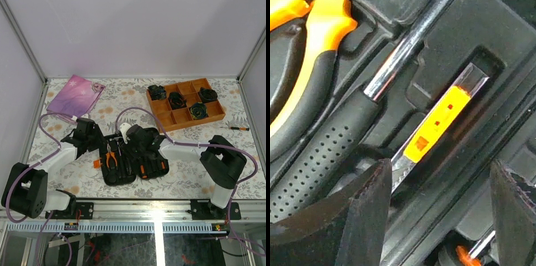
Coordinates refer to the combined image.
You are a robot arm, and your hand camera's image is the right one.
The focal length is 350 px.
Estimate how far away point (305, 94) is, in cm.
15.7
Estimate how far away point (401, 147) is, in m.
0.160
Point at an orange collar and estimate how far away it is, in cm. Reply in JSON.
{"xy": [465, 258], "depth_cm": 16.6}
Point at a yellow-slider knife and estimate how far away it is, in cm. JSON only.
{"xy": [438, 120], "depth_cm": 15.4}
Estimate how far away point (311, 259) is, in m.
0.061
